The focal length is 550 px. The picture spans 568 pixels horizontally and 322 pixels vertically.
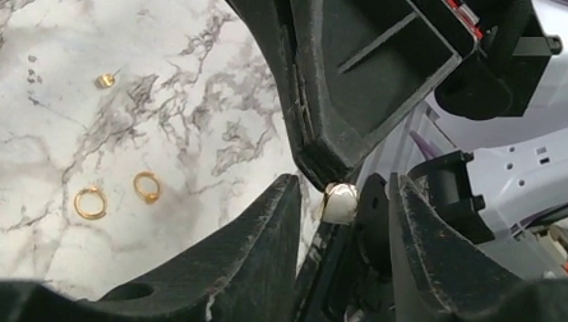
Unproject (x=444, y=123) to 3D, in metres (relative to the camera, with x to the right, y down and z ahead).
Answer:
(0.243, -0.056, 0.810)

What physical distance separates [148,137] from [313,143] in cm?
33.9

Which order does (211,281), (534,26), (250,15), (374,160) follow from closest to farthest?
(211,281)
(250,15)
(534,26)
(374,160)

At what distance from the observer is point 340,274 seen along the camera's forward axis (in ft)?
1.744

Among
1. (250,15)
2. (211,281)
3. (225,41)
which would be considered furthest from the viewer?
(225,41)

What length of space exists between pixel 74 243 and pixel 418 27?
0.943 feet

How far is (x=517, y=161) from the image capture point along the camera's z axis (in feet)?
1.489

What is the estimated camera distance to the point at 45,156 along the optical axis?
15.86 inches

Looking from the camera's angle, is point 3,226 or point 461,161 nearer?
point 3,226

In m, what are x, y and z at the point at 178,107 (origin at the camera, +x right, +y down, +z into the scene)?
(-0.090, -0.047, 0.500)

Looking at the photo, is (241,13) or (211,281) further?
(241,13)

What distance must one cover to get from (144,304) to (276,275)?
1.38 inches

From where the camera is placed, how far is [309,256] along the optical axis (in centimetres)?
52.5

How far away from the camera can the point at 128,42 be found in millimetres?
494

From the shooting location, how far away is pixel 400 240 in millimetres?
98

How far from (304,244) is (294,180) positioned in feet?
1.281

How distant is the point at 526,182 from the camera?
441 mm

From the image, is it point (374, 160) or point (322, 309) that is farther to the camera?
point (374, 160)

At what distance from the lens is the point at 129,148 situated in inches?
17.70

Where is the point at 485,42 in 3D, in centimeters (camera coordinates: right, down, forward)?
(11.4, -6.7, 29.6)

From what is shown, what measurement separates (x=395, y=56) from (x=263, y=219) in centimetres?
10.3

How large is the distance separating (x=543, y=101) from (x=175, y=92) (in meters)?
0.313

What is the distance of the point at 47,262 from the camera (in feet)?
1.233
